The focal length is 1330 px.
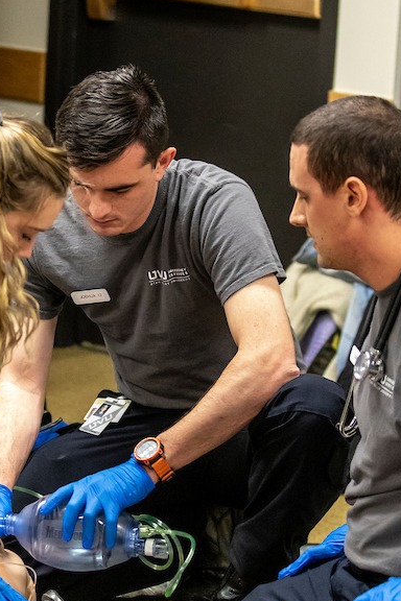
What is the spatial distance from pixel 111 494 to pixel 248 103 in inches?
79.4

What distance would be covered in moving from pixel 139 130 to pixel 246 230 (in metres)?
0.29

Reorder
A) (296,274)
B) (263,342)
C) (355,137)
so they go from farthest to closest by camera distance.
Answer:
(296,274) > (263,342) > (355,137)

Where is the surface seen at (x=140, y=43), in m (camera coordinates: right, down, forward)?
(-0.20, -0.83, 4.32)

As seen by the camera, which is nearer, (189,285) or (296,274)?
(189,285)

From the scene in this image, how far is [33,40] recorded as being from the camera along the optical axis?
14.6ft

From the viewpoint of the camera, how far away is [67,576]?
2.63 meters

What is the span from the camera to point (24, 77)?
4477 mm

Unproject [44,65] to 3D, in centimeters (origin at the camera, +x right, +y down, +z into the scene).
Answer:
(-52, -78, 443)

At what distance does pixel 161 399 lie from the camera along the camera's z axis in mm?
2693

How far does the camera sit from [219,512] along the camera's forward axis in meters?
2.71

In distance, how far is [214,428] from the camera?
95.8 inches

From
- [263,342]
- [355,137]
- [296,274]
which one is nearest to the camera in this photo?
[355,137]

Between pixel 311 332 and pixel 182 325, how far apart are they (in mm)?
1101

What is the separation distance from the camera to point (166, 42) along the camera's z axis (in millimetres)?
4256

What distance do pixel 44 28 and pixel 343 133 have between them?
273 centimetres

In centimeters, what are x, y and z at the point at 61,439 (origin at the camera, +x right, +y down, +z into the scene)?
(-29, 29, 276)

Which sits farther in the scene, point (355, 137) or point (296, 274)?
point (296, 274)

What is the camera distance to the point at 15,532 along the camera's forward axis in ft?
7.93

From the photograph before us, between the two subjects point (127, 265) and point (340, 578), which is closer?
point (340, 578)

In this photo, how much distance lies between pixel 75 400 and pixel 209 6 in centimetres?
128

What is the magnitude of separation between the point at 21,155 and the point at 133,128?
593mm

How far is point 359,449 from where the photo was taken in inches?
80.2
